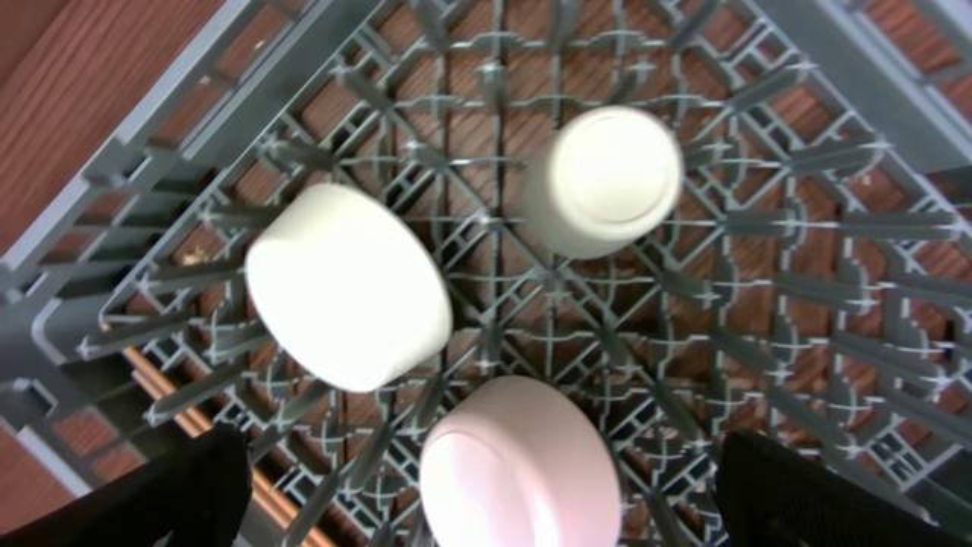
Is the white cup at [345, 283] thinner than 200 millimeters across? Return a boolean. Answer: true
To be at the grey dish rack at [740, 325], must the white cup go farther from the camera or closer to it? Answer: farther
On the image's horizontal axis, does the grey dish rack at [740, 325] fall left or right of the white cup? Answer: right
